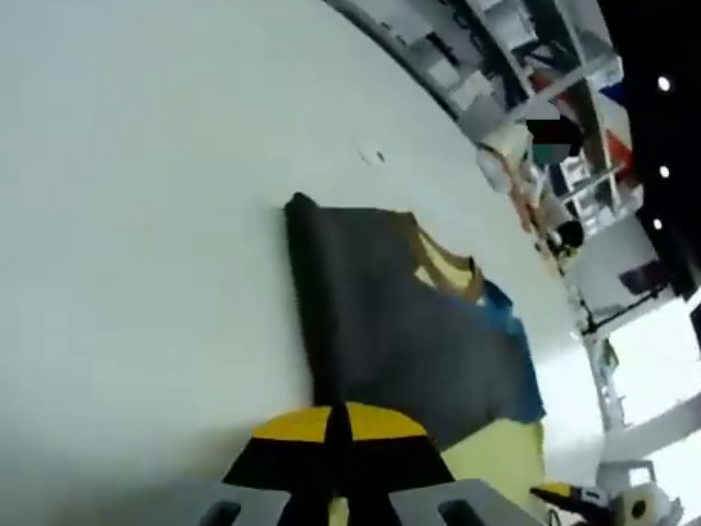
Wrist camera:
From the viewpoint of this shot, is the folded garment at (385, 327) under 100 millimeters away? -> no
From the viewpoint of this shot, is the point at (592, 284) under 8000 millimeters away? -> yes
From the viewpoint of this shot, is the point at (442, 129) under 1500 millimeters away? -> yes
From the viewpoint of this shot, is the point at (594, 200) under 1400 millimeters away? -> no
From the viewpoint of this shot, is the point at (187, 46) under 100 millimeters away? -> no
From the viewpoint of this shot, is the point at (286, 147) under 90 millimeters away? -> no
Could you estimate how far the point at (295, 82) is from the camera? [mm] -> ~267 millimeters
Estimate how far from the lens the point at (235, 216) is. [mm] -> ~152 millimeters
